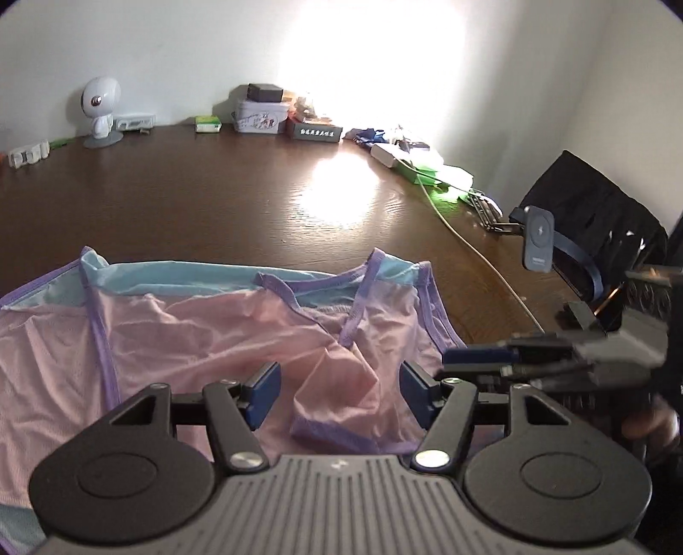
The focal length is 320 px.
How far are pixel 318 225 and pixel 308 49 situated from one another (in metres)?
0.470

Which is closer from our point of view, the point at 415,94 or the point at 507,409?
the point at 507,409

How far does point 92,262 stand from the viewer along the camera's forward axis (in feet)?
0.724

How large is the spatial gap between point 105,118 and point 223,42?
0.905ft

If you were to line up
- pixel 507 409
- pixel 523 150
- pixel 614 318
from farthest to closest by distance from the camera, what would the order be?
1. pixel 523 150
2. pixel 614 318
3. pixel 507 409

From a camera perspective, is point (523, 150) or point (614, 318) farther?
point (523, 150)

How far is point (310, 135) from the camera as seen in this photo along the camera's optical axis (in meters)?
0.585

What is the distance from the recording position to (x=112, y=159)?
393 mm

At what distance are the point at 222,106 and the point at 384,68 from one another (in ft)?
1.260

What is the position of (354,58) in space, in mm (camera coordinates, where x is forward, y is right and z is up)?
(586, 27, 523)

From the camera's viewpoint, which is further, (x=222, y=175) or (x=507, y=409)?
(x=222, y=175)

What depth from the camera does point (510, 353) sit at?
0.219m

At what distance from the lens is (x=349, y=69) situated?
0.603 meters

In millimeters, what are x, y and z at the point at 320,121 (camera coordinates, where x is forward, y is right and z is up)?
(581, -44, 338)

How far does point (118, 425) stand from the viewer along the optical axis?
65 millimetres

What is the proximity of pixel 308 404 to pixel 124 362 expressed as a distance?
5.27 inches

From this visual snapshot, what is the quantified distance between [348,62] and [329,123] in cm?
17.8

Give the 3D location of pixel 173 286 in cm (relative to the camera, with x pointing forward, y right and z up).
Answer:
(23.9, -14.0, 0.3)

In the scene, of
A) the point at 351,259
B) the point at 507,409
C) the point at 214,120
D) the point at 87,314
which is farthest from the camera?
the point at 214,120

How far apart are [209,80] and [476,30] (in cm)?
68.7

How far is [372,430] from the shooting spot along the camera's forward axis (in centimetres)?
19.3

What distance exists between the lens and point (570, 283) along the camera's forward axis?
684 mm

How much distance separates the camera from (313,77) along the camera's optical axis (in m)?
0.593
